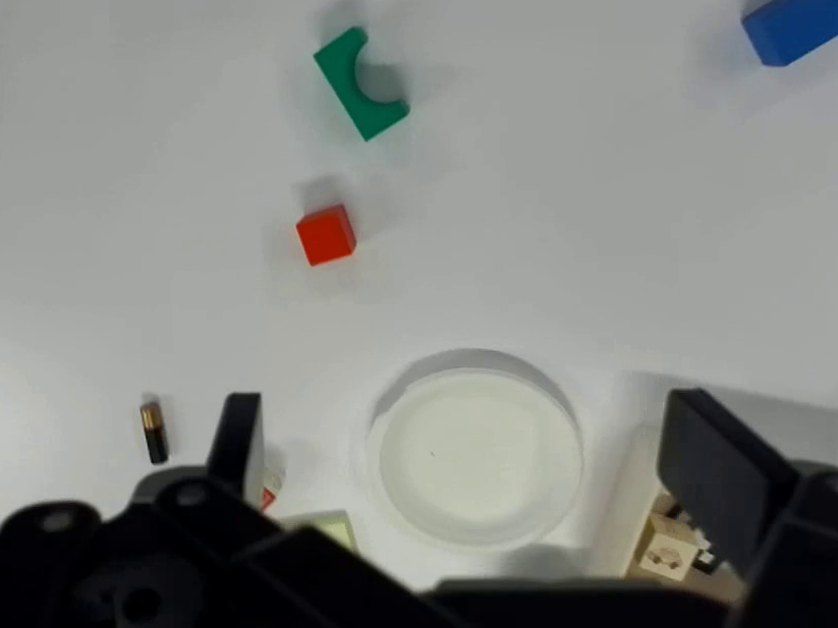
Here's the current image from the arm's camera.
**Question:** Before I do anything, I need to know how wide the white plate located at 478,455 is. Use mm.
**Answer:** 150

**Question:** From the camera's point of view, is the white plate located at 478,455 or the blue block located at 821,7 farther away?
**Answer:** white plate

